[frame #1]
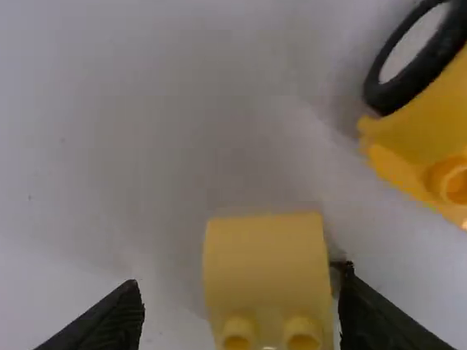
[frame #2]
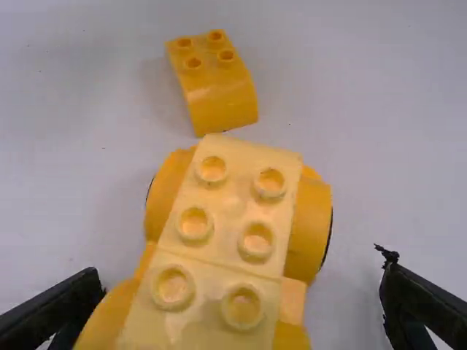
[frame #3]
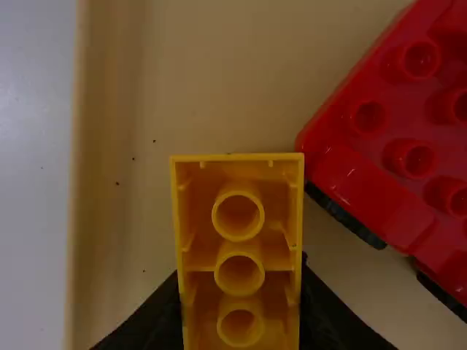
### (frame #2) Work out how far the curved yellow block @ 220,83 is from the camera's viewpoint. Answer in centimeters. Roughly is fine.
Approx. 13 centimeters.

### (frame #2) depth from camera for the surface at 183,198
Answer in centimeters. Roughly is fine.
Approx. 8 centimeters.

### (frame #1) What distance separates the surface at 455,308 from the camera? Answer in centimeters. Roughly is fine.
Approx. 10 centimeters.

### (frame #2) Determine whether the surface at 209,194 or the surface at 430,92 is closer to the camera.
The surface at 209,194.

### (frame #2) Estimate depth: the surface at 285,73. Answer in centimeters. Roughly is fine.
Approx. 16 centimeters.

